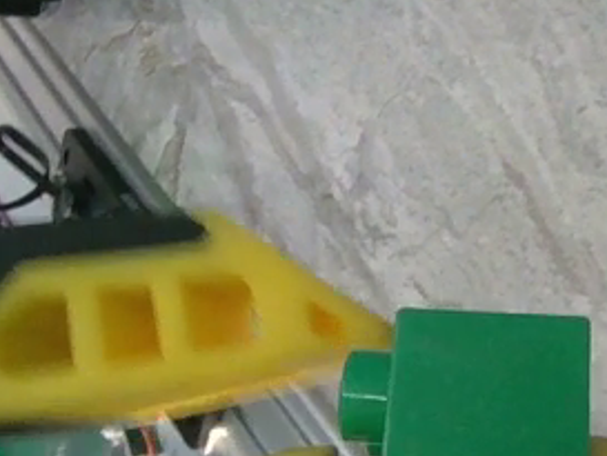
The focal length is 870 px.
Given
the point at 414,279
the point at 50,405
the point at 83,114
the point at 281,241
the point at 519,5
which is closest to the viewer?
the point at 50,405

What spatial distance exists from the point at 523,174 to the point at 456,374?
0.179 meters

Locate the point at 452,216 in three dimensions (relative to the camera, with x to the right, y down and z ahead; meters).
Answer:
(0.048, -0.004, 0.279)

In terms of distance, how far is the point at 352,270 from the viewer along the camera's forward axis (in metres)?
0.328

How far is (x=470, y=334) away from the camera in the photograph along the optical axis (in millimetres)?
83

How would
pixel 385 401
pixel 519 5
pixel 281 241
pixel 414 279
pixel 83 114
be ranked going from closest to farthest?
pixel 385 401
pixel 519 5
pixel 414 279
pixel 281 241
pixel 83 114

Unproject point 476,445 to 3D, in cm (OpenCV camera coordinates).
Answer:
(1.6, 2.0, 7.9)

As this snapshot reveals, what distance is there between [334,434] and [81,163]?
9.60 inches

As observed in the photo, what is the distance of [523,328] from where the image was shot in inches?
3.23

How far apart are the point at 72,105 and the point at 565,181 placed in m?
0.371

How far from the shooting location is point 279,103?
35.6 centimetres

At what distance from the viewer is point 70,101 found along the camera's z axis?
54.2 cm

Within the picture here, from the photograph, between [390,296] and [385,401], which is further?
[390,296]

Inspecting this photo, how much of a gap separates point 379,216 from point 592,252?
0.094 m

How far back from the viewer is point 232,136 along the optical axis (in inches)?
15.32

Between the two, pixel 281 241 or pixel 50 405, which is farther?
pixel 281 241

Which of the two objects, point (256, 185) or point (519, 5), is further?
point (256, 185)

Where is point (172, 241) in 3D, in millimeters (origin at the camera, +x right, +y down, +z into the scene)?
(-20, 2, 139)

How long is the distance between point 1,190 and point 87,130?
18.3cm

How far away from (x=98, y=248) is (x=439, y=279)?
170 millimetres

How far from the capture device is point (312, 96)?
336 millimetres

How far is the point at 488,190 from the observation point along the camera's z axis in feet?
0.867

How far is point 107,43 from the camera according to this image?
0.488m
